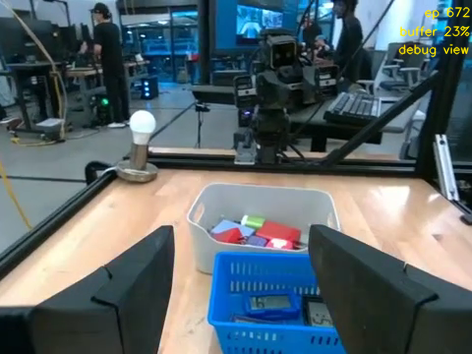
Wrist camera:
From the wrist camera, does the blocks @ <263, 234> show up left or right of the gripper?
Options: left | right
right
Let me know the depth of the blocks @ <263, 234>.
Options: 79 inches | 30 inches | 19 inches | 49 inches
19 inches
